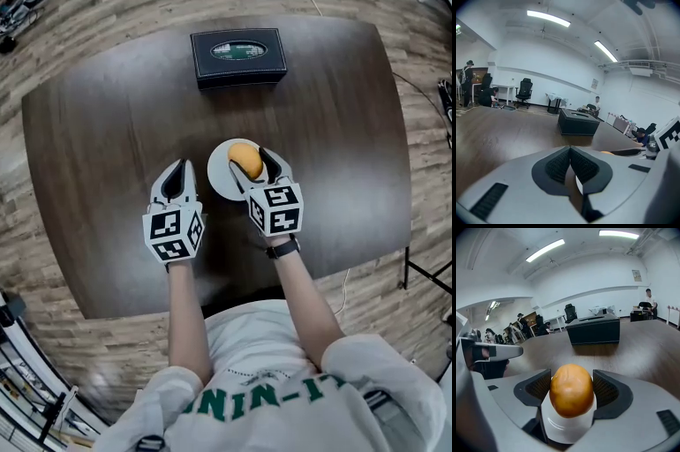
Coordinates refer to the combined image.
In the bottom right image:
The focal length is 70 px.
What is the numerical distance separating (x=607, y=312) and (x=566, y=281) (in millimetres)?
2307

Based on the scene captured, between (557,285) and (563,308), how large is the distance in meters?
1.189

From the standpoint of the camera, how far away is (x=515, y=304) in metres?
3.810

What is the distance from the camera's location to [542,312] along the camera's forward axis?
3.529 meters

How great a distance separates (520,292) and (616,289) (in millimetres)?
4323

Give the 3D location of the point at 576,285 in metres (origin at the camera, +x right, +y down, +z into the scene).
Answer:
(0.345, -2.439, 2.471)

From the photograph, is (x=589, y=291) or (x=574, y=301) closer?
(x=589, y=291)

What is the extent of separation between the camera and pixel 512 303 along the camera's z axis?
382.3 centimetres

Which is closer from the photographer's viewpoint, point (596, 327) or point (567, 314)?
point (596, 327)

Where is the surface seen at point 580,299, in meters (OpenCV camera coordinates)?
(0.593, -1.895, 2.771)

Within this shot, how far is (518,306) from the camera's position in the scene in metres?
3.809

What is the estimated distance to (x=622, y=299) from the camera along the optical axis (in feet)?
7.158

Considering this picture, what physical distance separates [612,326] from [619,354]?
9.8 centimetres

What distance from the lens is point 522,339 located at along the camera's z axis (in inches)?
179.83

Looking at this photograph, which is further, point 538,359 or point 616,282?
point 616,282

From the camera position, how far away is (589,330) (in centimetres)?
24.3

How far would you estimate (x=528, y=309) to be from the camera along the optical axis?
12.253 ft
